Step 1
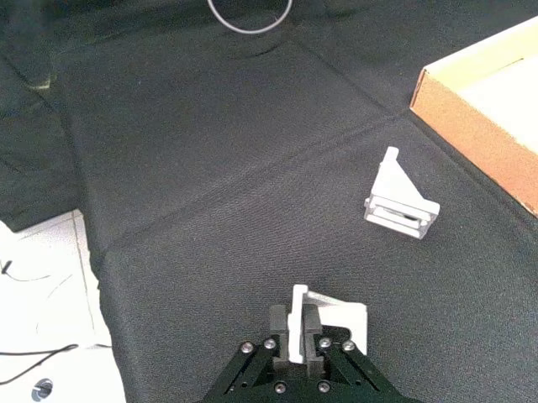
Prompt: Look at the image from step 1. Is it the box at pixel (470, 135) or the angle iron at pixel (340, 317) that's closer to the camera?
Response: angle iron

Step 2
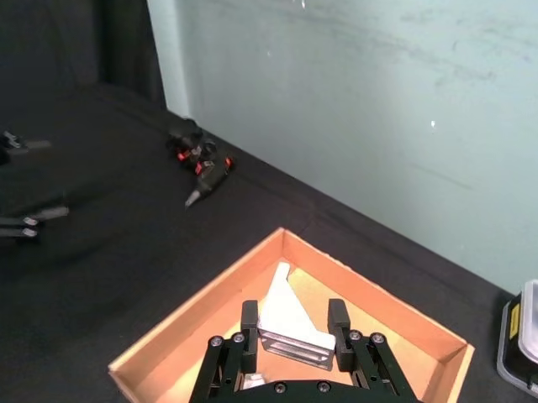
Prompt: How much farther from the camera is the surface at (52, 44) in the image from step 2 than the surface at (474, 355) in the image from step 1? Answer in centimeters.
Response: 49.8

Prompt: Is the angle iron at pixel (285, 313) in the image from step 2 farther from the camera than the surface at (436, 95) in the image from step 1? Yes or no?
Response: No.

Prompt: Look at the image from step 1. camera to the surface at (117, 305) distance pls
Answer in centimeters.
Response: 20.8

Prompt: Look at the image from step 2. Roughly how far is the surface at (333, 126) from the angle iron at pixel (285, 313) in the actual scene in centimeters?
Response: 64.0

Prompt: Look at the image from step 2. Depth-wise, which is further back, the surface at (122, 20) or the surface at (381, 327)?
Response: surface at (122, 20)

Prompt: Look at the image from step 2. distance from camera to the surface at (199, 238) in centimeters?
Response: 39.0

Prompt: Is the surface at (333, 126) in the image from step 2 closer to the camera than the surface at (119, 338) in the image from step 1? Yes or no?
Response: No.

